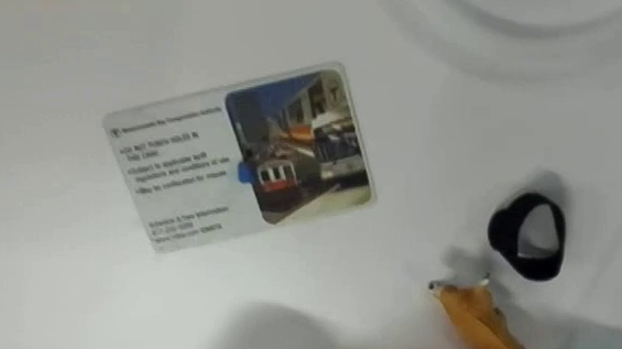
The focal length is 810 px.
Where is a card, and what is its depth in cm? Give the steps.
Location: (242, 163)
Edges: (127, 186), (359, 133)
Size in pixels = sqrt((359 - 127)^2 + (186 - 133)^2) = 238 px
True size ≈ 8.7 cm
Distance = focal length * true size / size in pixels = 810 * 8.7 / 238 = 29.6 cm
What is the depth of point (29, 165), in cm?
28.8
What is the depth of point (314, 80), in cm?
28.0
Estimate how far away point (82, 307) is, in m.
0.316
